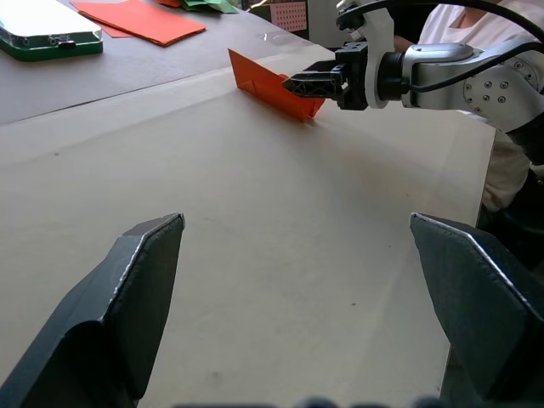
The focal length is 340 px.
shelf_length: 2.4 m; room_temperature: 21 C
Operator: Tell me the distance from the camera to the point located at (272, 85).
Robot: 40.8 cm
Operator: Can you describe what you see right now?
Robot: Another robot arm is holding a folded orange-red sheet on a pale tabletop, with colored sheets and a green-edged container at the far side and a person partly visible at the right.
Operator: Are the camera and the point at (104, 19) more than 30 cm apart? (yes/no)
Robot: yes
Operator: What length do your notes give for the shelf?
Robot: 2.4 m
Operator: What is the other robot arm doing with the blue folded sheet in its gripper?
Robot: The sheet is orange-red, not blue; the arm is holding it.
